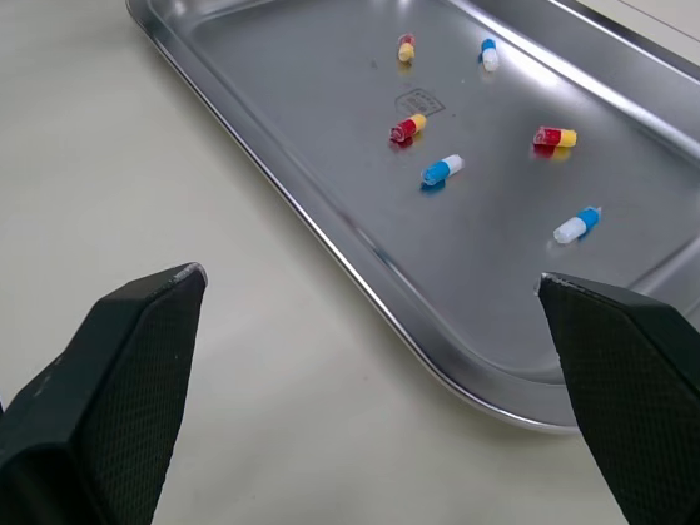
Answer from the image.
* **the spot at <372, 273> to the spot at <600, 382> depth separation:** 0.077 m
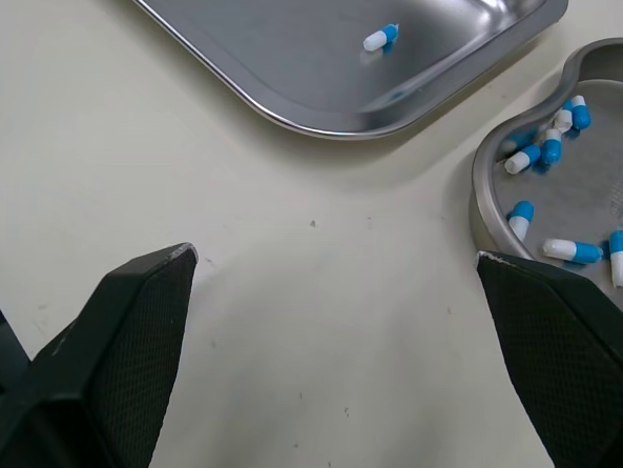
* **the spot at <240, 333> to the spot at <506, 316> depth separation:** 0.047 m
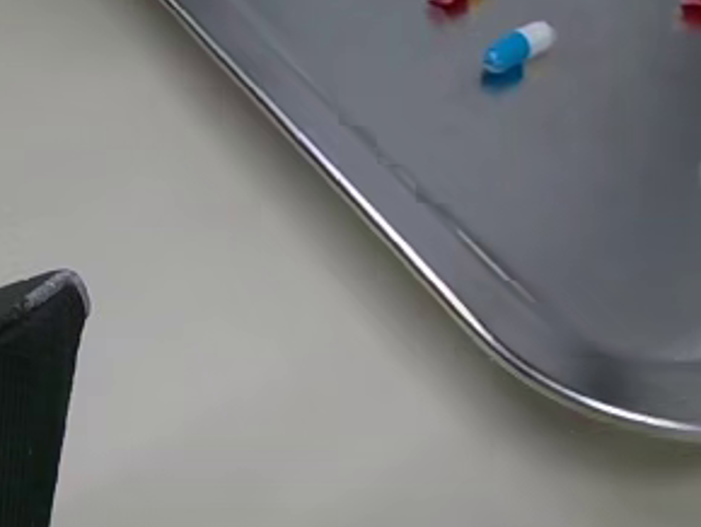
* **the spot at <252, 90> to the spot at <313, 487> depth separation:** 0.030 m
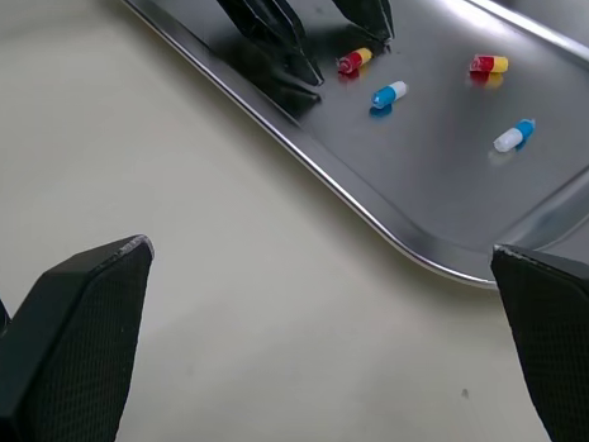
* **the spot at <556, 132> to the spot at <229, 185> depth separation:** 0.035 m
